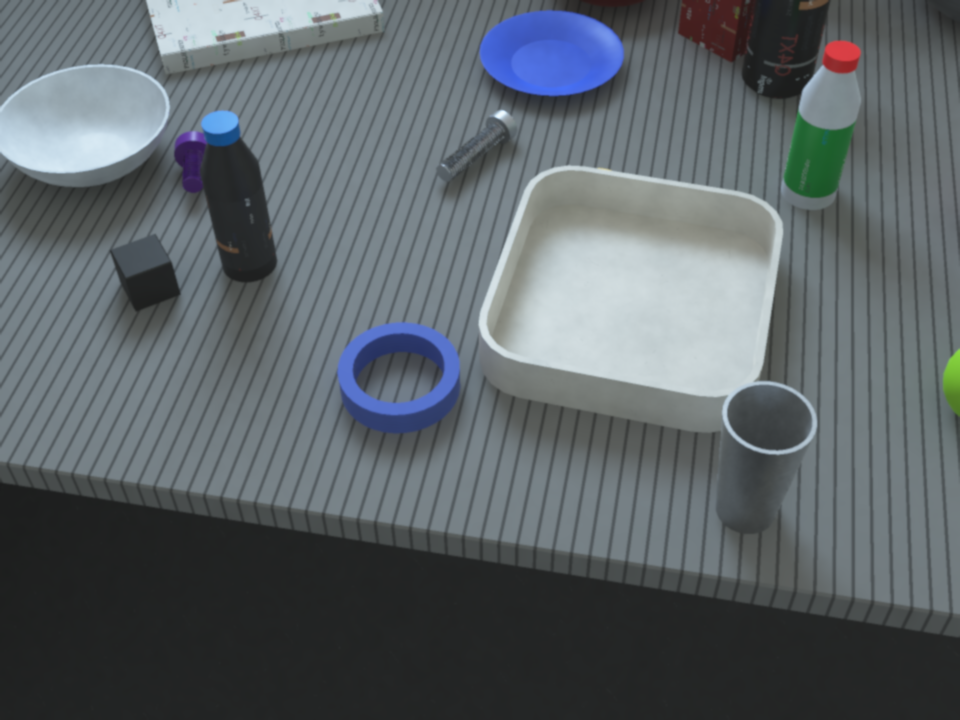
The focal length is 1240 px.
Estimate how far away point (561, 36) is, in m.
1.354
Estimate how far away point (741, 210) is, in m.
1.130
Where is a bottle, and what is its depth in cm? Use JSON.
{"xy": [823, 130], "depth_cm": 110.4}
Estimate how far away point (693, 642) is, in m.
1.786
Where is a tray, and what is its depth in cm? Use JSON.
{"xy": [631, 296], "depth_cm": 109.7}
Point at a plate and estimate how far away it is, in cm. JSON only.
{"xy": [551, 53], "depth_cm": 133.7}
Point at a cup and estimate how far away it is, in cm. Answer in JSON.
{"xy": [754, 469], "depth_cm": 86.4}
